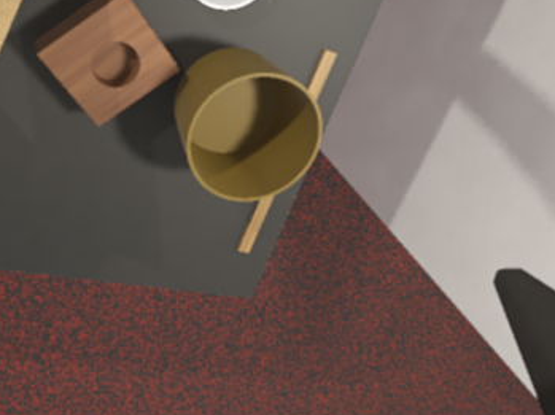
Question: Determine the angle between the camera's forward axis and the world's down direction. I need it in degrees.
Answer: 38°

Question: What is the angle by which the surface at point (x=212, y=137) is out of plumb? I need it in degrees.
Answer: 90°

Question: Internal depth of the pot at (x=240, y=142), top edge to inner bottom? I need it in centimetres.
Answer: 6.8 centimeters

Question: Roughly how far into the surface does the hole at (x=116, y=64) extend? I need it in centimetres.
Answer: 1.5 centimeters

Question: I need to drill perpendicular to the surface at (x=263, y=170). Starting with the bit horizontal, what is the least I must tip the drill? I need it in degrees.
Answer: 4°

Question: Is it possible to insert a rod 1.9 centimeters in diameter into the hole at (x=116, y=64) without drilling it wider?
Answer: yes

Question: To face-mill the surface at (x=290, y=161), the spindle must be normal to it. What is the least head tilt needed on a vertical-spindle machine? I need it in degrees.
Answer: 86°

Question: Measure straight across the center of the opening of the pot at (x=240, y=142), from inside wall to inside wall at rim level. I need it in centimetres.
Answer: 9.8 centimeters

